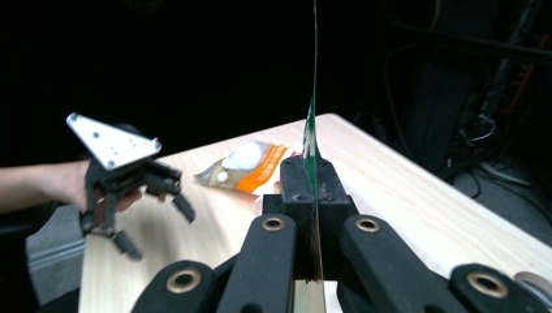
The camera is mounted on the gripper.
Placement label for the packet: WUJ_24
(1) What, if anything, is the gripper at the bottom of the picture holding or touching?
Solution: The gripper appears to be holding a thin, upright, partly green sheet of material between its jaws.
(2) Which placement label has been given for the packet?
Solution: The placement label given for the packet is WUJ_24.
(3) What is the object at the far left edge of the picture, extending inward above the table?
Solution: It is a person's arm, with a black mechanical device at the hand.
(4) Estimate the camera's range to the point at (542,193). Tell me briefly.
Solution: About 142.6 centimeters.
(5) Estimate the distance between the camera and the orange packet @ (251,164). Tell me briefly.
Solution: Estimated at 54.4 centimeters.
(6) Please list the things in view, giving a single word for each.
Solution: Table, packet, arm, gripper, cables
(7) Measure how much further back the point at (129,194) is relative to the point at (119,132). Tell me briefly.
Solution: Roughly 6.4 centimeters farther from the camera.
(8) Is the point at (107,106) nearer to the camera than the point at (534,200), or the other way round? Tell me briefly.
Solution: Going with the point at (107,106).
